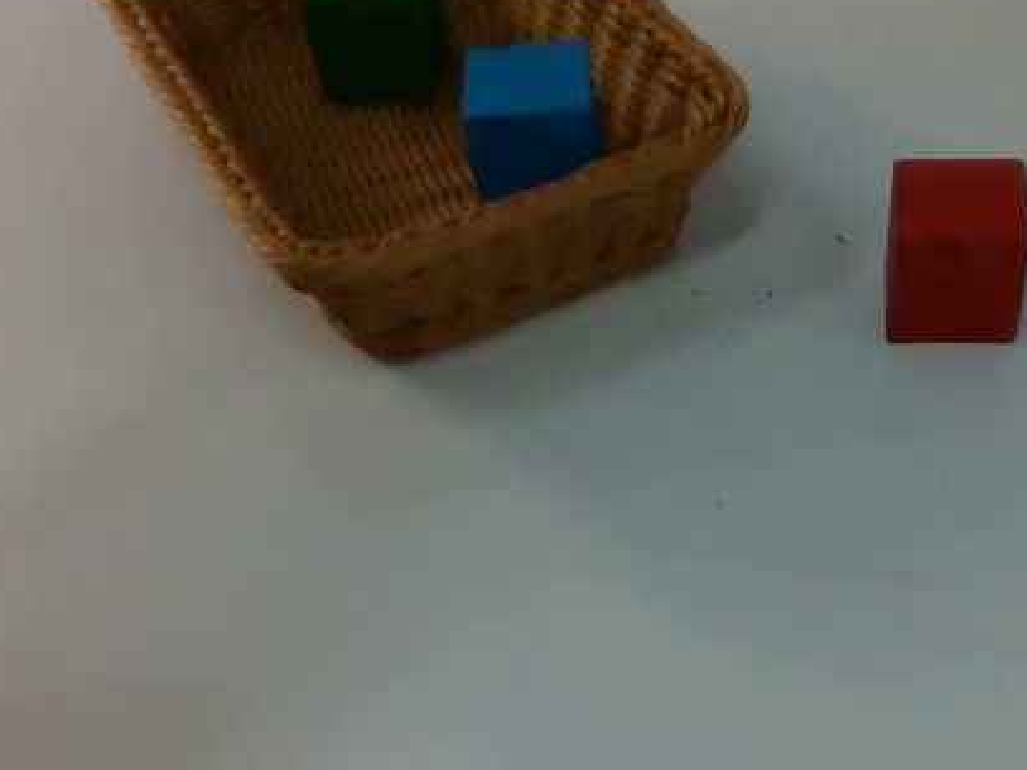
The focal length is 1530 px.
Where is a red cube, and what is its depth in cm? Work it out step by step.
Pixel: (960, 210)
Opposite edges: (958, 160), (958, 342)
Size in the image = 342 − 160 = 182 px
Real size ≈ 6.6 cm
Depth = focal length × real size ÷ size in the image = 1530 × 6.6 ÷ 182 = 55.5 cm
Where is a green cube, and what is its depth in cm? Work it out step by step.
Pixel: (377, 16)
Opposite edges: (306, 34), (447, 34)
Size in the image = 447 − 306 = 141 px
Real size ≈ 6.3 cm
Depth = focal length × real size ÷ size in the image = 1530 × 6.3 ÷ 141 = 68.4 cm
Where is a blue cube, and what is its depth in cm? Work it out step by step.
Pixel: (533, 135)
Opposite edges: (466, 127), (593, 109)
Size in the image = √((593 − 466)² + (127 − 109)²) = 128 px
Real size ≈ 5.0 cm
Depth = focal length × real size ÷ size in the image = 1530 × 5.0 ÷ 128 = 59.8 cm
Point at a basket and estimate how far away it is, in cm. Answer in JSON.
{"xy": [354, 198], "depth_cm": 65.2}
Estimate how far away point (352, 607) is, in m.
0.518
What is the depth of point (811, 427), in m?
0.564
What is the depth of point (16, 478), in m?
0.565
